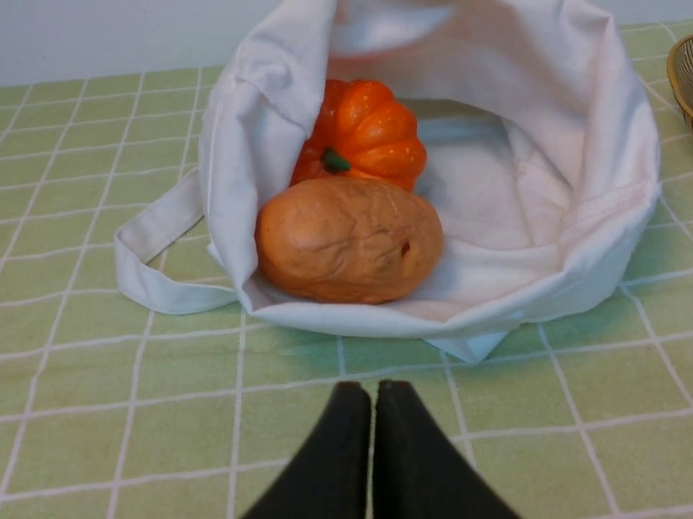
Prompt: Is distance camera to the point at (114,212) smaller than 930 mm?
Response: yes

Prompt: Is distance camera to the point at (192,385) smaller than 140 mm?
Response: no

Prompt: Is distance camera to the point at (276,354) smaller than 140 mm?
Response: no

Prompt: Is distance camera to the point at (168,362) smaller than 200 mm?
Response: no

Prompt: Is distance camera to the point at (640,171) smaller than 700 mm?
Response: yes

